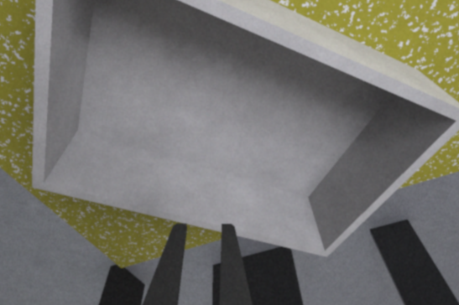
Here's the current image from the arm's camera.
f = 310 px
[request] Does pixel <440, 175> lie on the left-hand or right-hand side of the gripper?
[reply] Right.
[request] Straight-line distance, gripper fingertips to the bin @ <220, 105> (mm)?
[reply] About 129 millimetres.
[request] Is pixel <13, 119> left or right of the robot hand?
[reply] Left.
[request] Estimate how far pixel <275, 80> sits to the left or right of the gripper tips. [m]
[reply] Right 0.047 metres.
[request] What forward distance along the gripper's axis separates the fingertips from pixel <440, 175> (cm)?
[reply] About 13.4 centimetres.
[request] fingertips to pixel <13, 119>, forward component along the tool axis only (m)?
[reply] About 0.126 metres.
